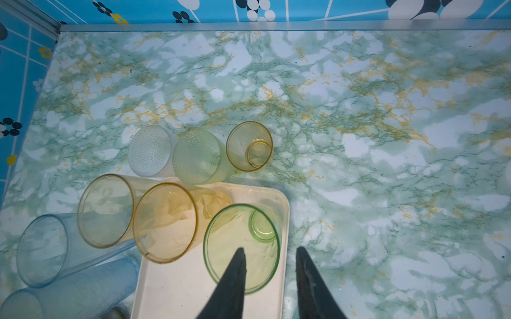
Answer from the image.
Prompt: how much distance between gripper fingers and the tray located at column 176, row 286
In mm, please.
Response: About 333 mm from the tray located at column 176, row 286.

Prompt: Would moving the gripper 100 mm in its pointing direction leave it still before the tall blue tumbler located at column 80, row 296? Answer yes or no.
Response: No

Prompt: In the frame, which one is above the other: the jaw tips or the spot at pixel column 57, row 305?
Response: The jaw tips appear above the spot at pixel column 57, row 305 in the frame.

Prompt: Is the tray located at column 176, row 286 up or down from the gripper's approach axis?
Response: To aim directly at the tray located at column 176, row 286, the end effector must shift, in its own frame, down.

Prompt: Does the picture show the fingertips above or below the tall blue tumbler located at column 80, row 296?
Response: In the picture, the fingertips are above the tall blue tumbler located at column 80, row 296.

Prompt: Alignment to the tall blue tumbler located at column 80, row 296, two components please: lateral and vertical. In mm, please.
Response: Move 265 mm to the left and 194 mm down to align with the tall blue tumbler located at column 80, row 296.

